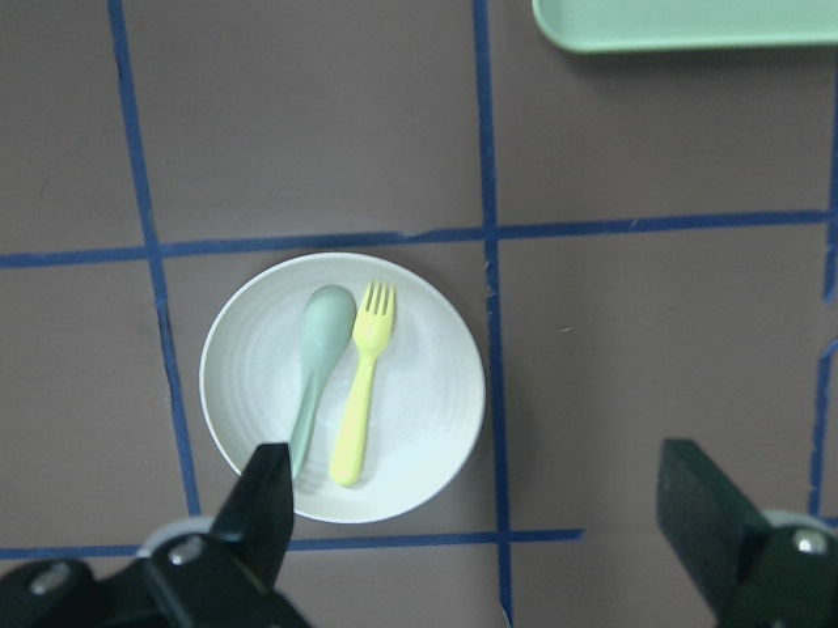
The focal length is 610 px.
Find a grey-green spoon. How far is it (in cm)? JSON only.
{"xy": [330, 310], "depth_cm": 42.3}
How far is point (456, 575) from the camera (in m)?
0.485
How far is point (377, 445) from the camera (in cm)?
45.8
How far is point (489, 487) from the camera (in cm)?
46.9
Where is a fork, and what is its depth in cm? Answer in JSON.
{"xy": [373, 321], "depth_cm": 42.1}
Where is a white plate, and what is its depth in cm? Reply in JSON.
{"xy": [428, 389], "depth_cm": 45.0}
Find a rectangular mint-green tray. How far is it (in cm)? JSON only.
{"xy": [578, 25], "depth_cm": 39.5}
